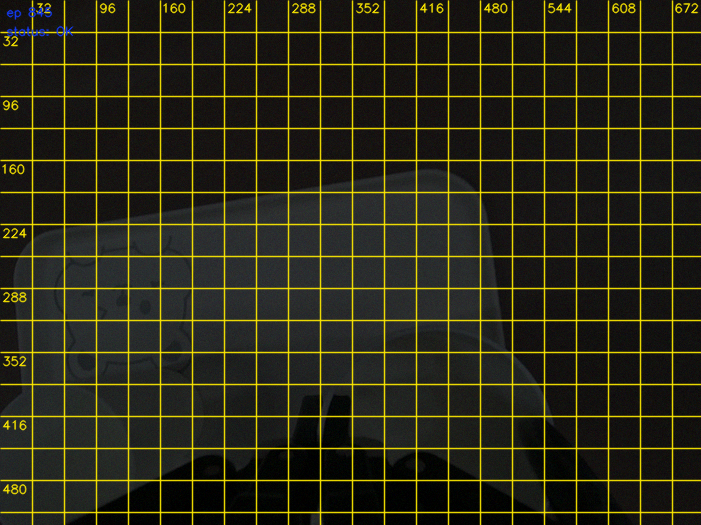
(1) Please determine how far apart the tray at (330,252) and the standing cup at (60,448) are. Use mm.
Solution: 184 mm
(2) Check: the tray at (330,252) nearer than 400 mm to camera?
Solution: yes
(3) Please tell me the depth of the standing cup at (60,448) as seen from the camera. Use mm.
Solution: 229 mm
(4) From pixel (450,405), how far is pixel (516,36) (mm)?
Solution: 216 mm
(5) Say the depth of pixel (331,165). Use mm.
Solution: 266 mm
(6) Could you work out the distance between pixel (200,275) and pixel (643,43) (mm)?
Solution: 298 mm
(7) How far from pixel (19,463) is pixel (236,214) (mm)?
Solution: 172 mm
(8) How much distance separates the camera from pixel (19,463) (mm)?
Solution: 210 mm
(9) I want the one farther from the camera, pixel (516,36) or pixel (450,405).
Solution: pixel (516,36)
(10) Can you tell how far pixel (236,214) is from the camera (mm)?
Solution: 272 mm
